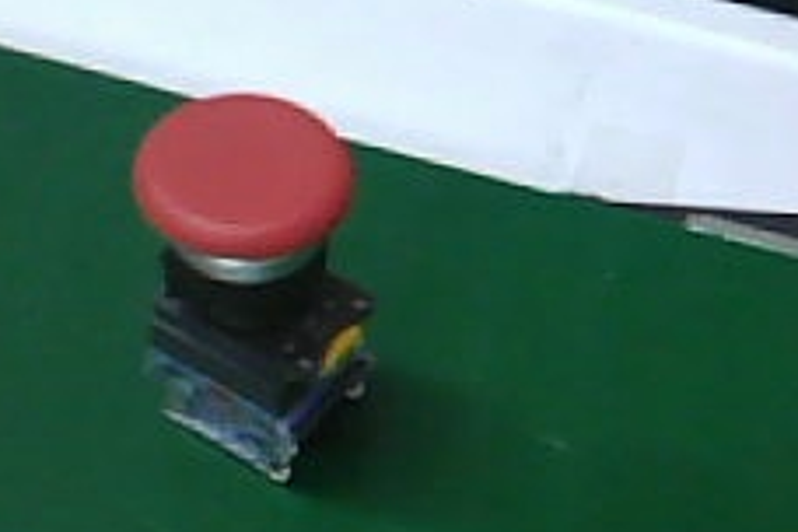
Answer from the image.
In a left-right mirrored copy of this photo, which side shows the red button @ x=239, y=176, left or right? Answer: Right.
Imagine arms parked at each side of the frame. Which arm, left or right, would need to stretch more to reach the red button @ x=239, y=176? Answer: Right.
